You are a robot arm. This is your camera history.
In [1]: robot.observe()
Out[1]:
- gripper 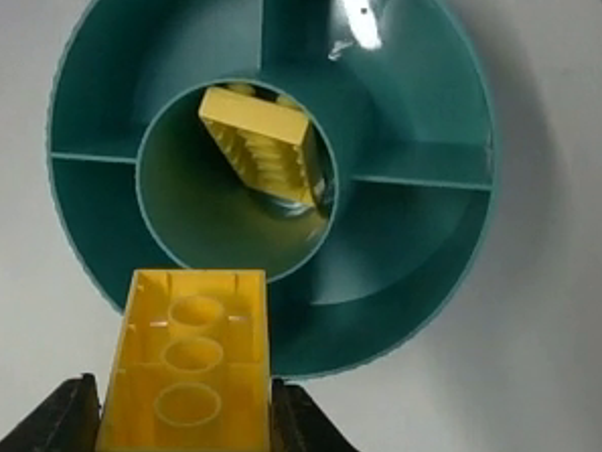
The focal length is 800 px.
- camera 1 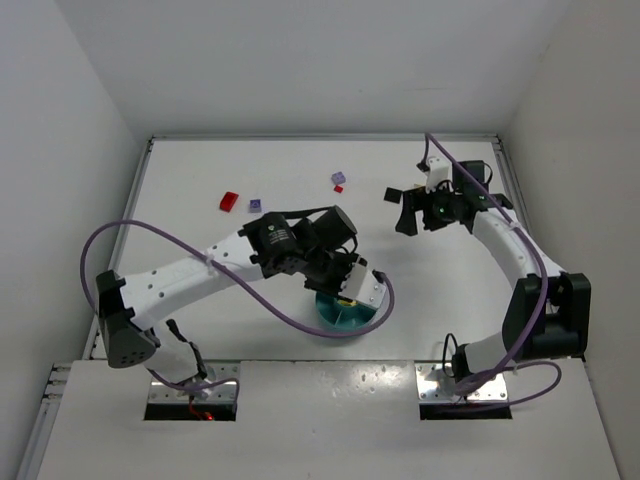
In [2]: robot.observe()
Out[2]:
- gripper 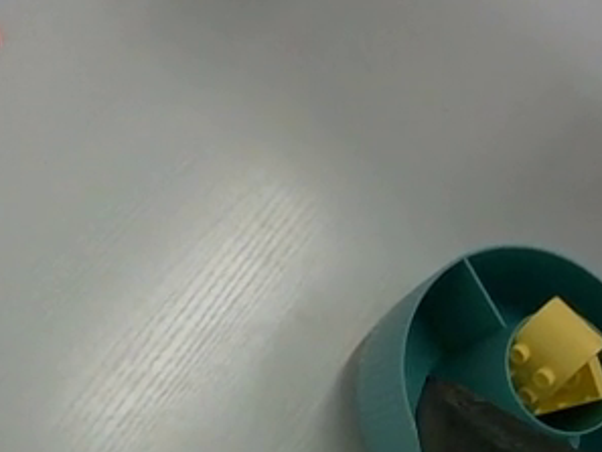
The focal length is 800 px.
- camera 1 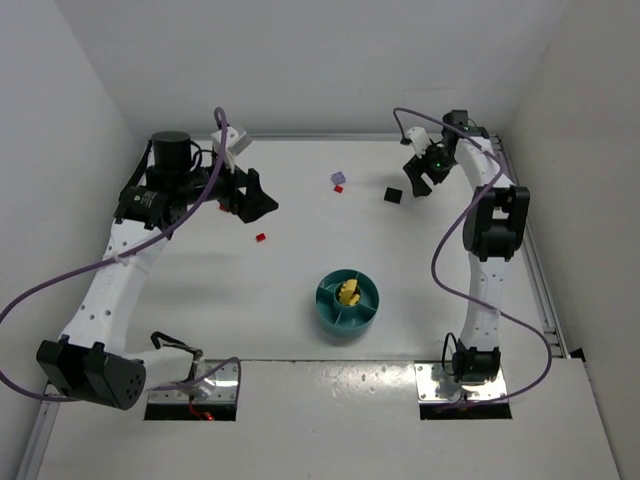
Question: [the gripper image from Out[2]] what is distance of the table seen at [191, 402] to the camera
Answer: 0.451 m

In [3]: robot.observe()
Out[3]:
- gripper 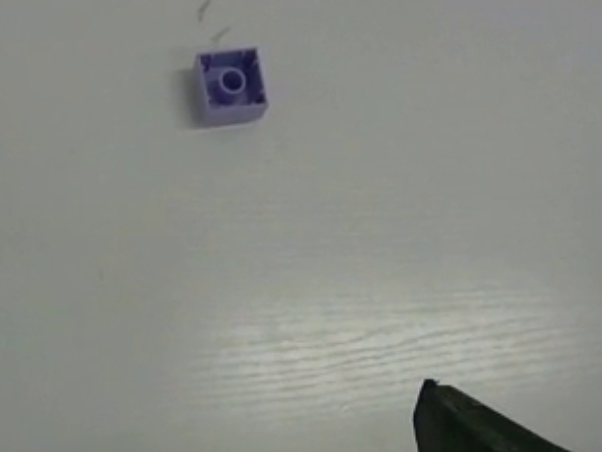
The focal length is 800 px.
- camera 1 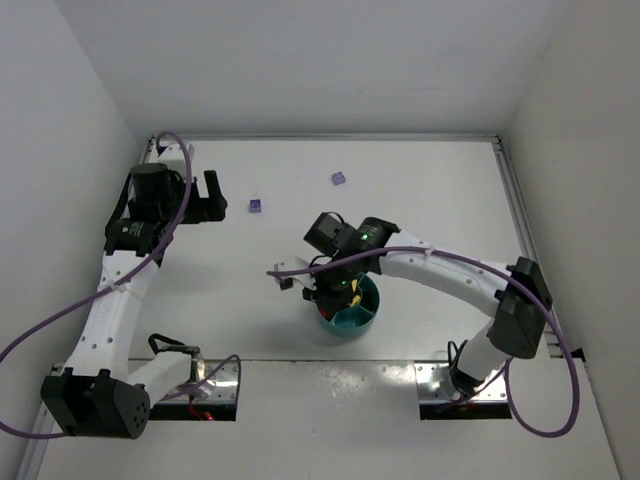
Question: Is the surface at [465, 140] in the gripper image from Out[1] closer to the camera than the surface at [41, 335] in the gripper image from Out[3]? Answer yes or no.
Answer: yes

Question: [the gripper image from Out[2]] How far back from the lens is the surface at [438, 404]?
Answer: 0.137 m

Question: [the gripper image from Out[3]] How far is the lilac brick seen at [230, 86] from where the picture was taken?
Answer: 0.414 m

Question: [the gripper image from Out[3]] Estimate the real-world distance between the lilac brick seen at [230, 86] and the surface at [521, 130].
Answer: 0.166 m

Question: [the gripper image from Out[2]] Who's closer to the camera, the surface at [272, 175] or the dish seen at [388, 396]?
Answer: the dish seen at [388, 396]

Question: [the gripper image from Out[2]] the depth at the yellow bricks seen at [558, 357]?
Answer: 0.380 m

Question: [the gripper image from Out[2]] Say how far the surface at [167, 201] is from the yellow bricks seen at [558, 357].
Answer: 0.245 m

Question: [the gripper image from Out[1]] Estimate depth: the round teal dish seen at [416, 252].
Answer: 0.321 m

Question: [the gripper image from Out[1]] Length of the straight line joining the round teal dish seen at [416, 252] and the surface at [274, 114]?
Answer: 0.114 m

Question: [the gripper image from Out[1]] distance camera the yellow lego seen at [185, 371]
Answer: 0.151 m

